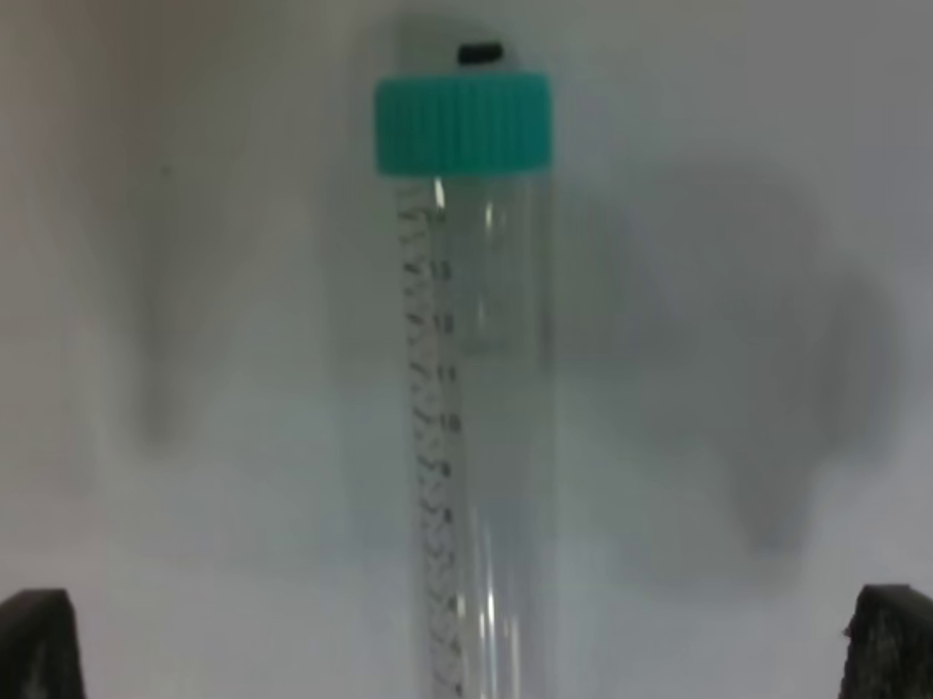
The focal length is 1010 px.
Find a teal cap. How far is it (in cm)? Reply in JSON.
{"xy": [466, 124], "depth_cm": 12.6}
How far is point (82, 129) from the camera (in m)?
0.14
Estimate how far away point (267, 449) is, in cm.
15.1
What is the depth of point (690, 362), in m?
0.14
